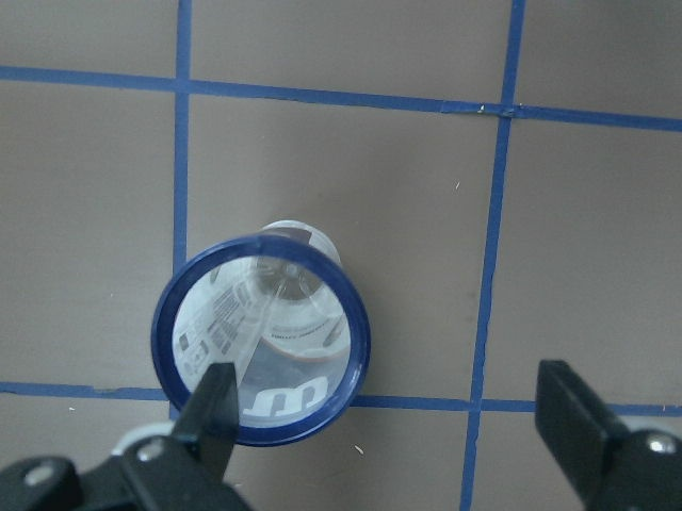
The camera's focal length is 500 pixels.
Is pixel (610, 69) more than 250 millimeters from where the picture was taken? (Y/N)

Y

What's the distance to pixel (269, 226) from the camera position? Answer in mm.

It's 382 millimeters away.

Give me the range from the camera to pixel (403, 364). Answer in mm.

Roughly 405 millimeters from the viewpoint.

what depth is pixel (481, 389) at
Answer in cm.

Around 41.2 centimeters.

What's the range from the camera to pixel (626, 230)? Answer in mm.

405 millimeters from the camera.

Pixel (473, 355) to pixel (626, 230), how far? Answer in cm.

Somewhere around 16.0 centimeters.

